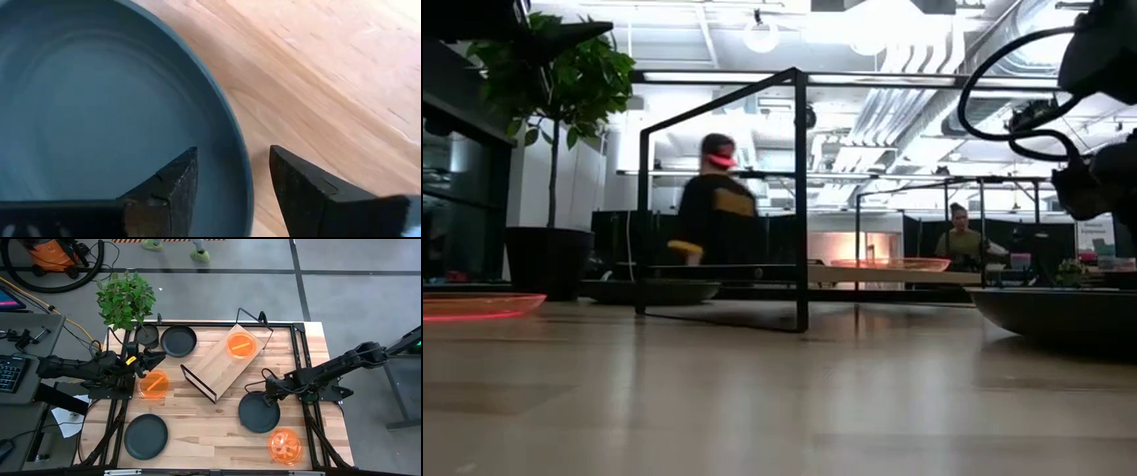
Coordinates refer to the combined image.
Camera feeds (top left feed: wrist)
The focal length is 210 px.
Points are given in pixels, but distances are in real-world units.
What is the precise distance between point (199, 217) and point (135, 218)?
0.328 feet

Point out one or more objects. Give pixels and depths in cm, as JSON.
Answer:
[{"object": "dark grey plate", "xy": [78, 98], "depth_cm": 12.9}]

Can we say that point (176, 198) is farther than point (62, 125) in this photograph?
No

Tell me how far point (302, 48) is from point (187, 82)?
0.06 meters

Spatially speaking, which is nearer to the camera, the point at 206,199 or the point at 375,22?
the point at 375,22

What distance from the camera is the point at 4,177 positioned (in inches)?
5.58

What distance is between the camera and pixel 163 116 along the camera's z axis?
0.12 m

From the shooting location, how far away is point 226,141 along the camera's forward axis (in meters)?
0.12

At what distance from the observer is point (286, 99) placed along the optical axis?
0.11m

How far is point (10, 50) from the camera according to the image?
126 millimetres

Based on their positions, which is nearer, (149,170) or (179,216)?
(179,216)

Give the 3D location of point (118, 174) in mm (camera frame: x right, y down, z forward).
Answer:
(-62, 36, 136)

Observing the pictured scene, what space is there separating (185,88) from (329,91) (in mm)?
71

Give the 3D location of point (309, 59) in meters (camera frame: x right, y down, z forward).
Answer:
(0.044, -0.028, 0.100)

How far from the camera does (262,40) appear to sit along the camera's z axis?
0.339 feet

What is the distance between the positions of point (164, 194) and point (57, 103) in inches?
4.52

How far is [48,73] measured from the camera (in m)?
0.13

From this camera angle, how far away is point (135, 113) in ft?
0.41
